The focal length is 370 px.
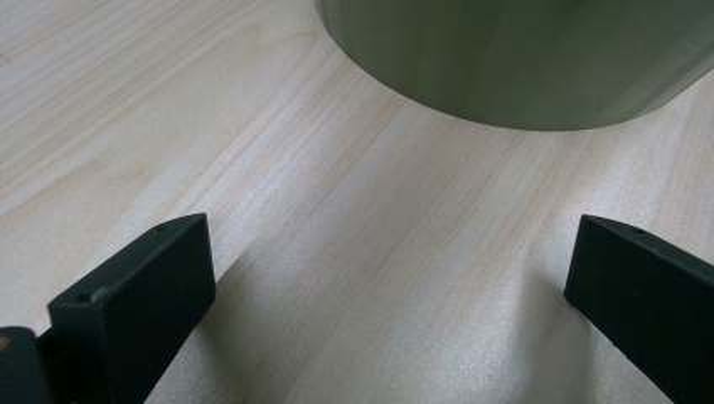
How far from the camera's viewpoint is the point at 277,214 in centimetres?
10.9

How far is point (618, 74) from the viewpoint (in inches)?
3.91

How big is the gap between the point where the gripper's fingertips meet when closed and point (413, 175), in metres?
0.018

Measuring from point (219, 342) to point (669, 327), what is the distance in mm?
95

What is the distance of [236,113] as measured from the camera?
0.127 meters

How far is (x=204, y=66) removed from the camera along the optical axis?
0.449 feet

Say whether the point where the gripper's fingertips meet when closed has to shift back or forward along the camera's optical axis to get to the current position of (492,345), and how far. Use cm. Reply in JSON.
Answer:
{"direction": "back", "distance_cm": 2.1}

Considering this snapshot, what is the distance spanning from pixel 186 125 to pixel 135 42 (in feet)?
0.163

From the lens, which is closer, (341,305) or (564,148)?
(341,305)

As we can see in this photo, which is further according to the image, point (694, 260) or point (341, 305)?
point (341, 305)

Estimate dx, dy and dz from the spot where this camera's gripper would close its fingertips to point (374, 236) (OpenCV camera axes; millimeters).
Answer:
(-4, 2, -7)

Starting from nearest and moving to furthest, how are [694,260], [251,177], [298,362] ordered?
[694,260], [298,362], [251,177]

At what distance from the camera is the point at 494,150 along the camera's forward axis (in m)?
0.120

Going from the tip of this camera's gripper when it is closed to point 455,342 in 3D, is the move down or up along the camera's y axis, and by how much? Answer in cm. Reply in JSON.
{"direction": "down", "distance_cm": 2.8}

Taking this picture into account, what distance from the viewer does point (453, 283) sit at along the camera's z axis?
0.100 metres

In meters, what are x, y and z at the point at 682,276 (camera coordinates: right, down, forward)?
(0.054, 0.012, 0.060)

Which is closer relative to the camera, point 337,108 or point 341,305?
point 341,305

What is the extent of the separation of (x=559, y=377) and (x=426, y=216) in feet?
0.173

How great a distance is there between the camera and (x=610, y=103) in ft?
0.366

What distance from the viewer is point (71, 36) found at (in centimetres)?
14.4

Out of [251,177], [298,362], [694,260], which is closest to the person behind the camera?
[694,260]

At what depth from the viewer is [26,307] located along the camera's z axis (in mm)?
97

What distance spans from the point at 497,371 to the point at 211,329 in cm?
7.3

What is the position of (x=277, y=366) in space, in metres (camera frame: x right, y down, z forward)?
(-0.020, 0.041, 0.091)

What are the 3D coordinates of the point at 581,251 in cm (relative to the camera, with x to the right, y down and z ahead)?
(5.1, 1.1, 8.3)

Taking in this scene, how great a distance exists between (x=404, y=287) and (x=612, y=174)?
7.7 centimetres

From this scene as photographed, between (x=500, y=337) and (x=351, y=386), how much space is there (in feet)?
0.131
